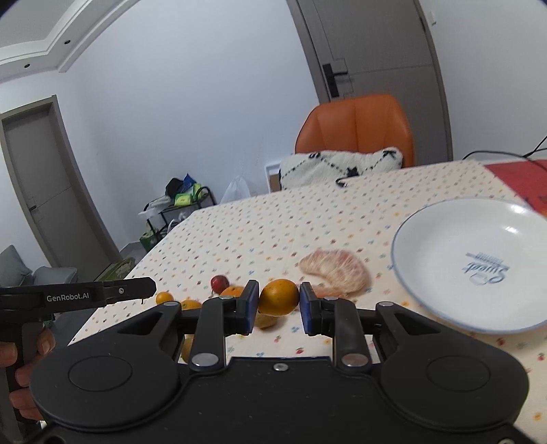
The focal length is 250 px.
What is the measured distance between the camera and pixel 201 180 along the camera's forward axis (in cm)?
203.4

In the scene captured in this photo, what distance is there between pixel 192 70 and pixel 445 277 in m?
2.02

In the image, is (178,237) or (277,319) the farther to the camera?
(178,237)

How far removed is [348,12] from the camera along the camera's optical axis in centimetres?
119.2

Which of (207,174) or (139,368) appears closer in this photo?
(139,368)

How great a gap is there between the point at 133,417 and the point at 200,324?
4.2cm

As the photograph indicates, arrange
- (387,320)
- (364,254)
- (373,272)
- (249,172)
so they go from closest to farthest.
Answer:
(387,320) → (373,272) → (364,254) → (249,172)

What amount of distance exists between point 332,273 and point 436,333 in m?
0.21

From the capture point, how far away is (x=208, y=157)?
192.5 cm

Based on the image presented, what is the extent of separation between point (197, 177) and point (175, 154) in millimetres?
276

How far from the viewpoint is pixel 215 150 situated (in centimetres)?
188.5

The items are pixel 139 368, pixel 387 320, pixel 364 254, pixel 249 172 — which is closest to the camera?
pixel 139 368

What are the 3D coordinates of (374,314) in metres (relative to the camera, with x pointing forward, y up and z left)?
(0.088, -0.034, -0.035)

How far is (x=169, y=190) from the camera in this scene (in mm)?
1953

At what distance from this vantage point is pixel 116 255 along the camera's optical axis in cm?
243.0

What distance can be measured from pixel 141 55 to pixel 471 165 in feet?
7.66

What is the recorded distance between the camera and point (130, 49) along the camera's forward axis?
59.80 inches

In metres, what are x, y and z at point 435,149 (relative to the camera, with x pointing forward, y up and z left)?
(1.529, 0.549, -1.108)

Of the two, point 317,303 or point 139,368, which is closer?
point 139,368

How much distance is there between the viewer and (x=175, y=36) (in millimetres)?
1448

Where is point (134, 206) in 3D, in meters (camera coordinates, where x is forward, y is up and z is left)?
(2.327, 0.201, 1.511)

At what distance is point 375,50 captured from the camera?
1.30 metres

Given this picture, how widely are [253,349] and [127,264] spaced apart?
8.748 feet
